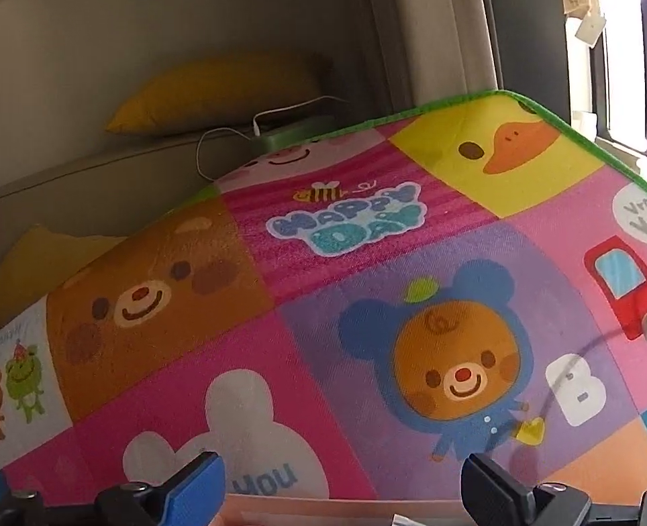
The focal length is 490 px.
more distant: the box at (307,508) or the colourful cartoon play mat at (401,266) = The colourful cartoon play mat
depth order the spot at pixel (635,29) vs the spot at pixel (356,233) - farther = The spot at pixel (635,29)
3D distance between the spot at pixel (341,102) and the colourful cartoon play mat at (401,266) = 47.1 cm
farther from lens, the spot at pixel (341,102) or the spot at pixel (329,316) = The spot at pixel (341,102)
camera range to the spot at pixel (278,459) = 32.2 cm
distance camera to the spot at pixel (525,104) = 49.1 cm
